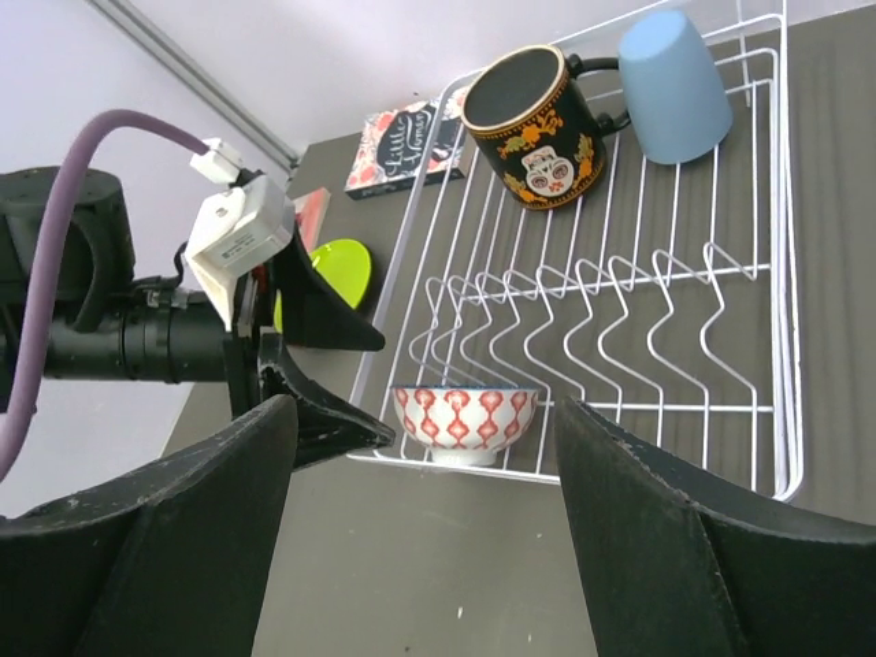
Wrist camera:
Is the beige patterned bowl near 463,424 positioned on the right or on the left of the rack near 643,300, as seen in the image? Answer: left
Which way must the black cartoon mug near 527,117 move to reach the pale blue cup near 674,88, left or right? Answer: right
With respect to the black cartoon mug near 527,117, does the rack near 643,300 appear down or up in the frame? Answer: down
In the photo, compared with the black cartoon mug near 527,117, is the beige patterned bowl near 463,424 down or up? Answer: down
